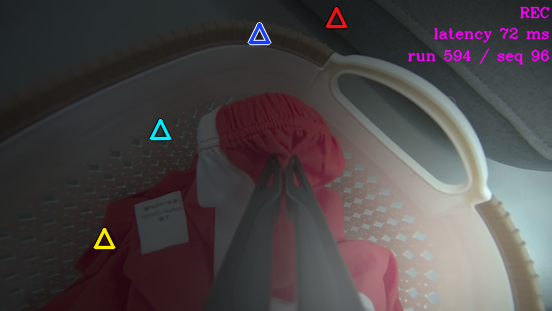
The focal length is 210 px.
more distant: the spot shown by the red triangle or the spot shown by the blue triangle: The spot shown by the red triangle.
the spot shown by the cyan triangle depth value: 4.8 inches.
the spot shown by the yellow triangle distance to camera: 5.2 inches.
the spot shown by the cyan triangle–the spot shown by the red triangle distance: 11.0 inches.
